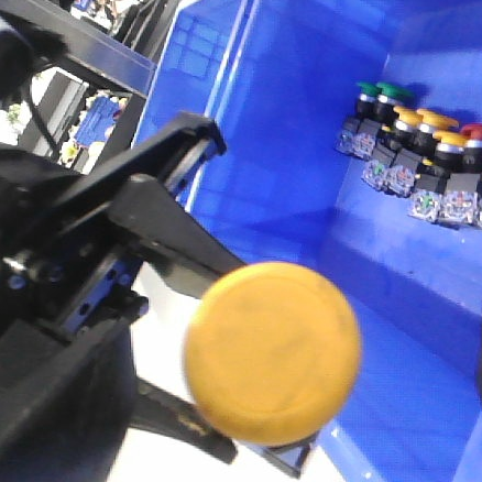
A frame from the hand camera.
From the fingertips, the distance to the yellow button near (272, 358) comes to 1.0 centimeters.
